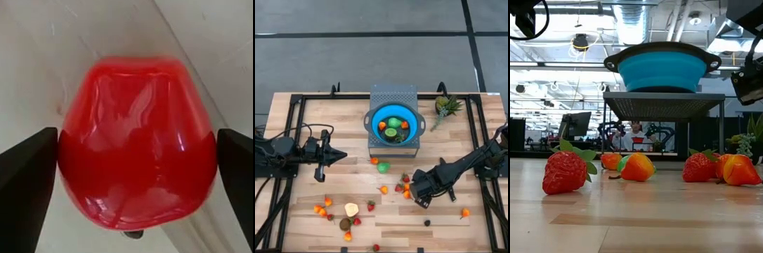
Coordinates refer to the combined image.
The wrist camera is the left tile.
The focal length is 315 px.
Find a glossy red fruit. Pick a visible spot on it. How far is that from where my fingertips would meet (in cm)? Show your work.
Where the fingertips would meet: pixel (139, 142), depth ≈ 10.9 cm
Glossy red fruit: pixel (137, 144), depth ≈ 9.2 cm
Ahead = object depth − fingertip depth = 9.2 − 10.9 = -1.7 cm
Right of the fingertips ≈ -0.2 cm
Down from the fingertips ≈ -0.2 cm
Distance = √(ahead² + right² + down²) = √((-1.7)² + (-0.2)² + (-0.2)²) = 1.7 cm
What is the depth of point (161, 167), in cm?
9.2
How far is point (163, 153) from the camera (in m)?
0.09
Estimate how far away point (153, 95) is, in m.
0.09
